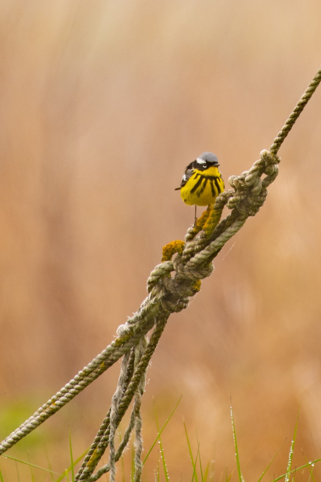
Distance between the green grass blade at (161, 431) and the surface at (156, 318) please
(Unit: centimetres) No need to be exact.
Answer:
roughly 14 centimetres
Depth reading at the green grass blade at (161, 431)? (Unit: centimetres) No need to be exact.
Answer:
roughly 79 centimetres
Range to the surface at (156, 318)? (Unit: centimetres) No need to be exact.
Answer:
roughly 74 centimetres
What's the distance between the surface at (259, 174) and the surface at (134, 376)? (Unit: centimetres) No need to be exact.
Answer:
roughly 24 centimetres
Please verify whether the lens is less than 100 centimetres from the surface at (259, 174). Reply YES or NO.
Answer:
YES
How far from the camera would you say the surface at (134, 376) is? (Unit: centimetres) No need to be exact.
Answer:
roughly 73 centimetres
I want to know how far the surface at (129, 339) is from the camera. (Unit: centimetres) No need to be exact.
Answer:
roughly 74 centimetres
